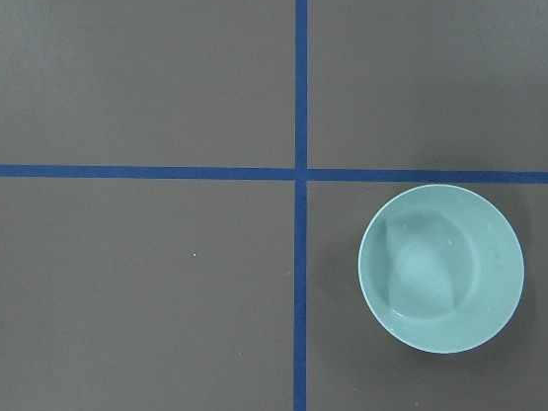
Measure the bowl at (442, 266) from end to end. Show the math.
Real span: about 12.3 cm
Opposite edges: (441, 185), (441, 353)
Apparent span = 353 - 185 = 168 px
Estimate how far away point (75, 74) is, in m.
0.39
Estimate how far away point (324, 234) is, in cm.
37.7
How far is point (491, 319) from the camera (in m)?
0.34
